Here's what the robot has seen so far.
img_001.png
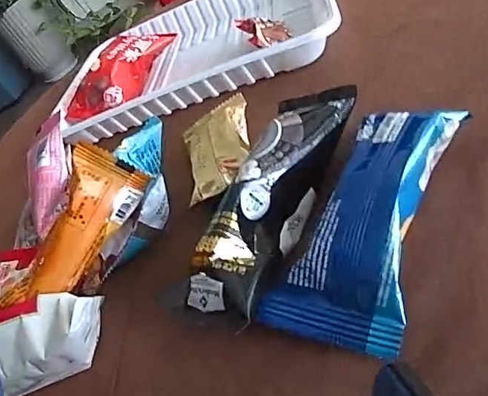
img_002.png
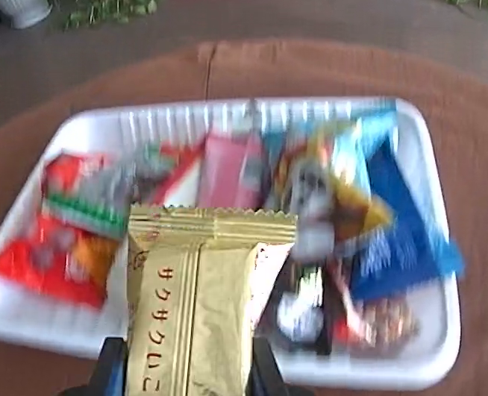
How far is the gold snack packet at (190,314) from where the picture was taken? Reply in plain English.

The gold snack packet at (190,314) is at a depth of 10.9 cm.

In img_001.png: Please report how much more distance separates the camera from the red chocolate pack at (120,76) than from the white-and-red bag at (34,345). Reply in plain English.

From the camera, the red chocolate pack at (120,76) is more distant than the white-and-red bag at (34,345) by 18.2 cm.

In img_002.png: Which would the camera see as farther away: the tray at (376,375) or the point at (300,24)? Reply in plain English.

Looking at the tray at (376,375) and the point at (300,24), the one further back is the point at (300,24).

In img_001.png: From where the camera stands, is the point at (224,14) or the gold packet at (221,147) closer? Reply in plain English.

From the camera's viewpoint, the closer of the point at (224,14) and the gold packet at (221,147) is the gold packet at (221,147).

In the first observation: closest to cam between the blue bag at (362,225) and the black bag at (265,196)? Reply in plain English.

Out of the blue bag at (362,225) and the black bag at (265,196), closest to the camera is the blue bag.

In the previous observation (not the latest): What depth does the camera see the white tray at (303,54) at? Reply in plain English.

The distance between the lens and the white tray at (303,54) is 30.3 cm.

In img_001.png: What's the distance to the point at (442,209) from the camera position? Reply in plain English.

The point at (442,209) sits 18.5 cm from the camera.

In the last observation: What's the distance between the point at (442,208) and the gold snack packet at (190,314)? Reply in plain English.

A string stretched from the point at (442,208) to the gold snack packet at (190,314) would measure 18.4 cm.

